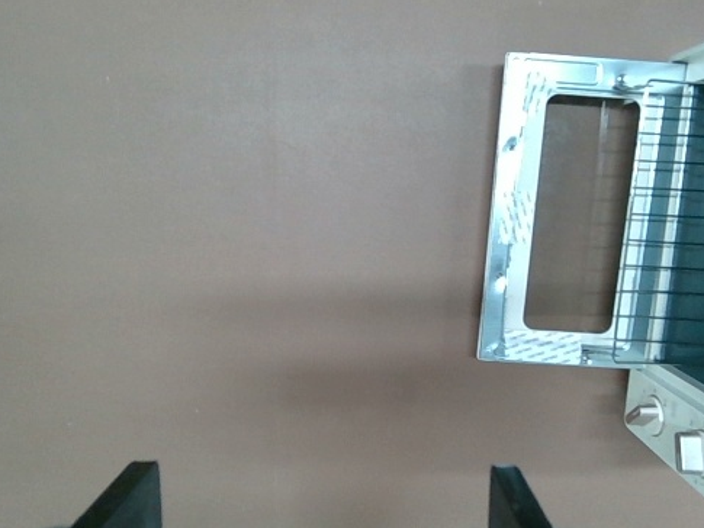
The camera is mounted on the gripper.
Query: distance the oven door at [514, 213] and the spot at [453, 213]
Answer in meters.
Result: 0.060 meters
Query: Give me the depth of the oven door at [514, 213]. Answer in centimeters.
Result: 53.9 centimeters
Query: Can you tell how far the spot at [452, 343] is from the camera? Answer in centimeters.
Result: 57.8 centimeters
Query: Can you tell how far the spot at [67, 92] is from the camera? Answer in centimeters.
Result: 53.7 centimeters
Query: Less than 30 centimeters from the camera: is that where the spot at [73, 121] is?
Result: no
